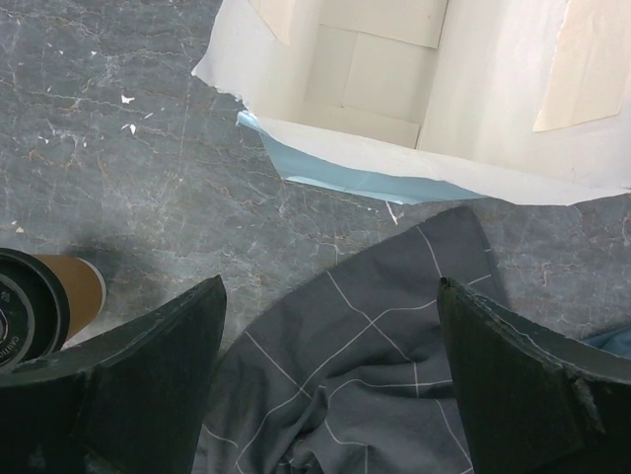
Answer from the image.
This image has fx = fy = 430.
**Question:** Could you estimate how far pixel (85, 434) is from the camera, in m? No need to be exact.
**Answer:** 0.07 meters

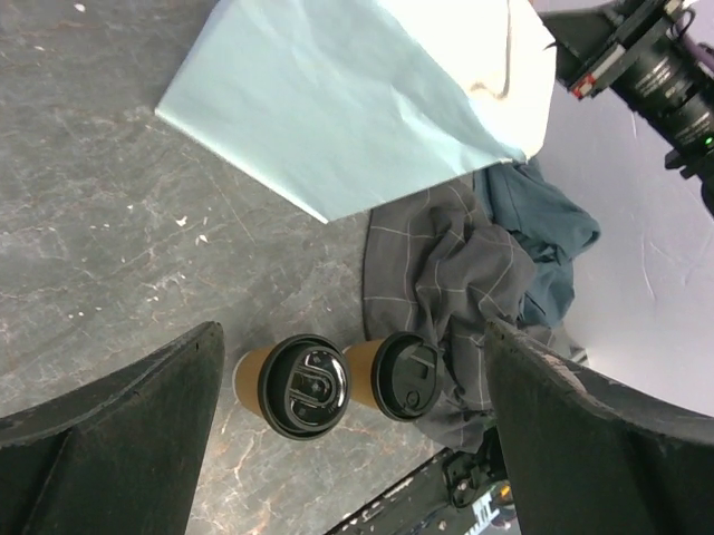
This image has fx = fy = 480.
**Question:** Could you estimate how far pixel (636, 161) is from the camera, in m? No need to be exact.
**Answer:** 0.73 meters

